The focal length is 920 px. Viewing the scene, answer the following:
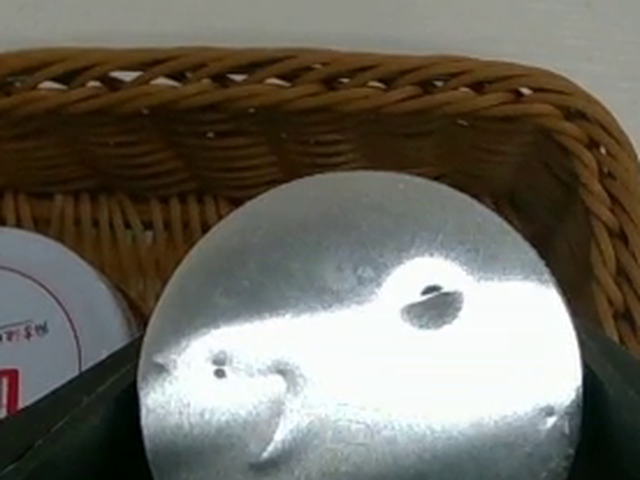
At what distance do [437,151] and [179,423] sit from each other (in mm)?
156

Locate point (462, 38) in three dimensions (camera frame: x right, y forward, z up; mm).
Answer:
(48, 303, 68)

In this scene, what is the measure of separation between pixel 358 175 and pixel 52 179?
17.7cm

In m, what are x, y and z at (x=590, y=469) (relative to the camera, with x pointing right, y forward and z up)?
(0.036, 0.120, -0.031)

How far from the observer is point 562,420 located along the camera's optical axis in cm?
11.3

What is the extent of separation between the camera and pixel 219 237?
12.1 cm

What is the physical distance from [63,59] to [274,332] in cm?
15.4

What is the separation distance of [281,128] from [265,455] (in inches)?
5.90

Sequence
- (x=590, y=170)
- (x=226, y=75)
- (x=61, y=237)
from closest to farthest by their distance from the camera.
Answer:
(x=590, y=170), (x=226, y=75), (x=61, y=237)

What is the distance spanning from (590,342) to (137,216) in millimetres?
184

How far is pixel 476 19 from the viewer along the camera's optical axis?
0.304 metres

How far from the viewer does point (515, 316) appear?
0.116m

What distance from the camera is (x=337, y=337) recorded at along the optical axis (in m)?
0.115

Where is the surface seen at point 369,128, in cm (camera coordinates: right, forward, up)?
(1.4, 24.8, 3.0)

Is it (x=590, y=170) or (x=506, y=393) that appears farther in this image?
(x=590, y=170)

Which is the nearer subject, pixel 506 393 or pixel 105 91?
pixel 506 393

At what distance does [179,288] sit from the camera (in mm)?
119

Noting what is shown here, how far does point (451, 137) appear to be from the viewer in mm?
246

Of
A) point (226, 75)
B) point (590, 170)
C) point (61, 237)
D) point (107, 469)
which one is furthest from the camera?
point (61, 237)

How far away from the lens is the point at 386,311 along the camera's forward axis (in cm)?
11.5

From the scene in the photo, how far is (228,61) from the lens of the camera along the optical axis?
0.781 ft

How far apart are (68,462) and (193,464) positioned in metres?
0.018

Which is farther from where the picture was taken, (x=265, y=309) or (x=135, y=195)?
(x=135, y=195)
